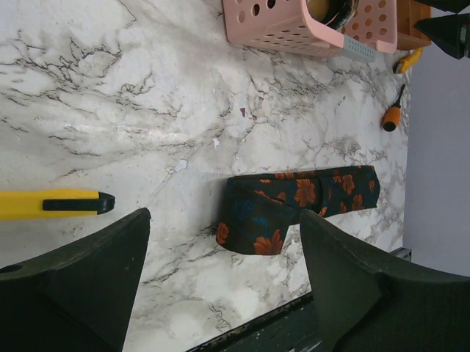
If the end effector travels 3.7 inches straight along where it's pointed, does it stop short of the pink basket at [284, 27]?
yes
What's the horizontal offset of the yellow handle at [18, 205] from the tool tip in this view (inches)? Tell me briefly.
Probably 4.1 inches left.
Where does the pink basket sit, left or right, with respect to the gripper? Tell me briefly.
Confirmed: right.
